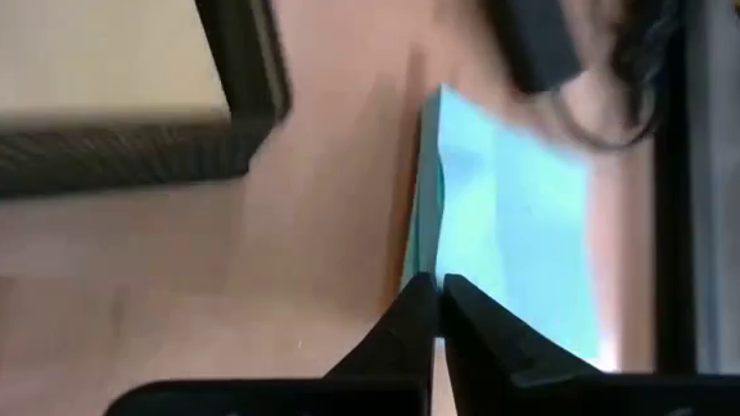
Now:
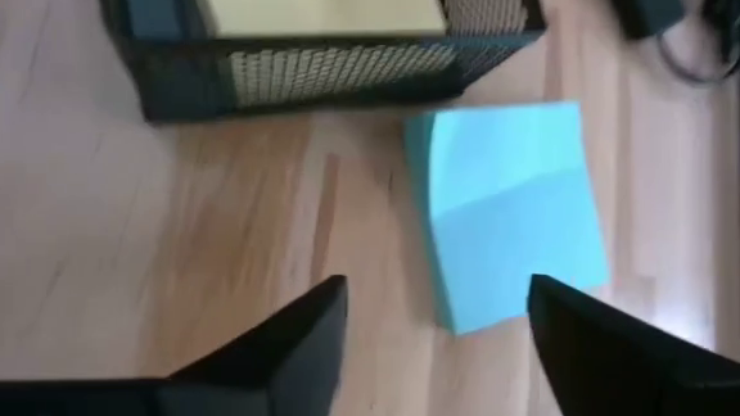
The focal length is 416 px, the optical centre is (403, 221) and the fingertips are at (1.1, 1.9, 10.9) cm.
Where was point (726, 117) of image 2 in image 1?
[636, 189]
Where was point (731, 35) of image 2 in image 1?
[640, 92]
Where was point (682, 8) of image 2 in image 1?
[580, 61]
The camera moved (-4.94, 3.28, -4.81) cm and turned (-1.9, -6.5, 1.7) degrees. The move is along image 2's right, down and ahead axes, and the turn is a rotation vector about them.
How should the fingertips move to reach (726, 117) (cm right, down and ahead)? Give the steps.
Match in image 1: (636, 189)
Lens distortion: small
Without the rotation = (636, 189) rotated by (1.9, 6.5, -1.7) degrees = (702, 164)
Disparity in y = 164 - 117 = 47 px
Pixels from centre = 164 - 221 = -57 px
Depth = (focal length * move down - pixels from centre * move ahead) / disparity = (416 * 3.28 - (-57) * (-4.81)) / 47 = (1364.48 - 274.17) / 47 = 1090.31 / 47 = 23.2 cm
Right of the camera ≈ 18.3 cm
Down from the camera ≈ -5.9 cm
From the fingertips = (right, down, depth) - fingertips = (18.3, -5.9, 23.2) - (1.1, 1.9, 10.9) = (17.2, -7.8, 12.3) cm
If I closed now, would that point be between the fingertips? no
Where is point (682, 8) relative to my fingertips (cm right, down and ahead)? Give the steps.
Match in image 1: (580, 61)
Lens distortion: small
Without the rotation = (580, 61) rotated by (1.9, 6.5, -1.7) degrees = (636, 29)
Disparity in x = 636 - 682 = -46 px
Pixels from centre = 636 - 403 = 233 px
Depth = (focal length * move right - pixels from centre * move ahead) / disparity = (416 * (-4.94) - 233 * (-4.81)) / (-46) = (-2055.04 - (-1120.73)) / (-46) = -934.31 / (-46) = 20.3 cm
Right of the camera ≈ 13.8 cm
Down from the camera ≈ -10.5 cm
From the fingertips = (right, down, depth) - fingertips = (13.8, -10.5, 20.3) - (1.1, 1.9, 10.9) = (12.7, -12.4, 9.4) cm
If I closed now, would that point be between the fingertips? no
